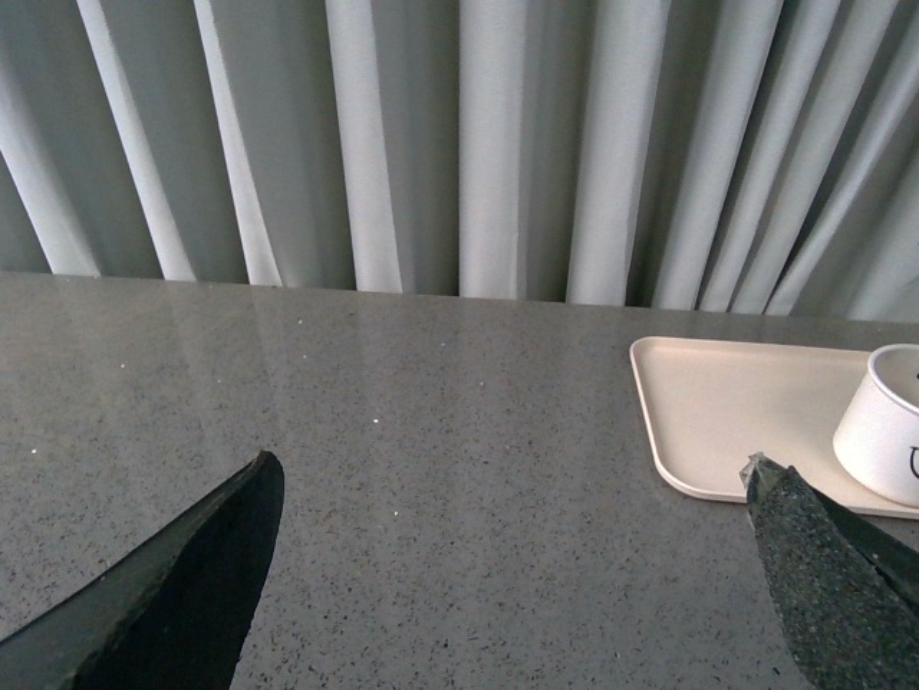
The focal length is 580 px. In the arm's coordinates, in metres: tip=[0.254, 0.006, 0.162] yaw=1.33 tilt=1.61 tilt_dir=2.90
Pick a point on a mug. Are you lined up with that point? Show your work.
Mug: at (885, 439)
Where the gripper would land, going straight down: below the image
Gap right in the image ~ 0.289 m
Gap up in the image ~ 0.238 m
Image right, in the arm's axes = (cos(yaw), sin(yaw)) = (cos(1.33), sin(1.33)) = (0.238, 0.971)
Image up, in the arm's axes = (-sin(yaw), cos(yaw)) = (-0.971, 0.238)
Move = gap right * image right + gap up * image up = 0.289 * (0.238, 0.971) + 0.238 * (-0.971, 0.238) = (-0.162, 0.337) m
Target = tip + move = (0.254, 0.006) + (-0.162, 0.337) = (0.092, 0.343) m
Distance to move = sqrt((-0.162)**2 + 0.337**2) = 0.374 m
Lined up (within 0.02 m)? 0.374 >= 0.02, so no
